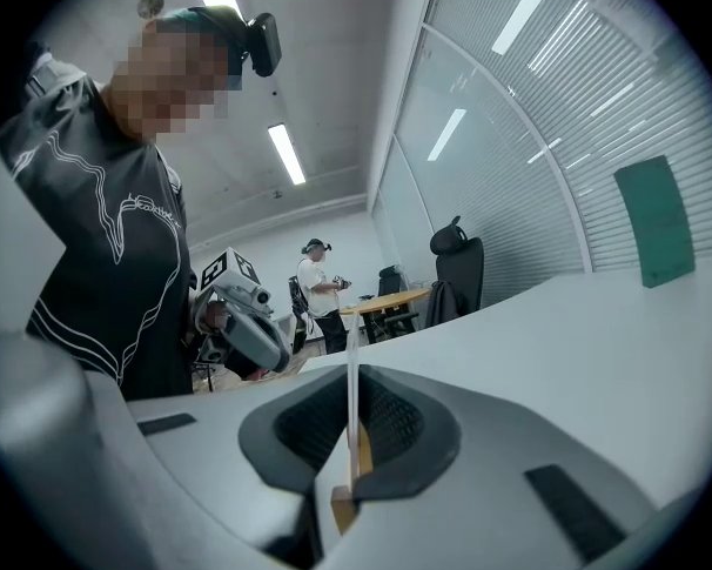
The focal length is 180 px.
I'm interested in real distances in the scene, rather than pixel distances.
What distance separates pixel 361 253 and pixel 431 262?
233.8 centimetres

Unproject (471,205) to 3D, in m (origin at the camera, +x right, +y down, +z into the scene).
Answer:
(0.733, -0.506, 0.945)

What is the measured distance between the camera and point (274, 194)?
3.029m

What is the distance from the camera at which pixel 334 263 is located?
3.906 metres

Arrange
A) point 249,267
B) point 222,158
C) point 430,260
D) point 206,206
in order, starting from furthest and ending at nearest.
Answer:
point 206,206
point 222,158
point 430,260
point 249,267

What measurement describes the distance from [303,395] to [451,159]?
143.5 centimetres

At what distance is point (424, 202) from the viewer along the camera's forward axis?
1514 mm

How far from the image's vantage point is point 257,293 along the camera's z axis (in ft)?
0.799

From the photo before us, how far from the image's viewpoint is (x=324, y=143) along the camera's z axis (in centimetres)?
287.7

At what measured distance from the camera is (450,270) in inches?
39.28

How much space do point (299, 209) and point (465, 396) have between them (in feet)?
13.144

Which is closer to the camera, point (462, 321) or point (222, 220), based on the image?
point (462, 321)

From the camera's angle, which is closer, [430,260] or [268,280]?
[430,260]

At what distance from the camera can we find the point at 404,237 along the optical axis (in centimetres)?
226.3

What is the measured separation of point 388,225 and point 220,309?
2.888 meters

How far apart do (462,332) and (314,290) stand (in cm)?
159.3

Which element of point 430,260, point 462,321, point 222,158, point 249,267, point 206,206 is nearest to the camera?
point 249,267

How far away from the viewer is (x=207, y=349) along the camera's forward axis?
18.4cm

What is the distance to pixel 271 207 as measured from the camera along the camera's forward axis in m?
3.710

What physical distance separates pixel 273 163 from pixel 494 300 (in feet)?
13.739

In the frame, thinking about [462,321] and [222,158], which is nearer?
[462,321]

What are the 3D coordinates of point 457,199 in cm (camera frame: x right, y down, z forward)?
(70.6, -59.6, 105.6)

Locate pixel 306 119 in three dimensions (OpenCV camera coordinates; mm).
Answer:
(-847, -2750, 2240)
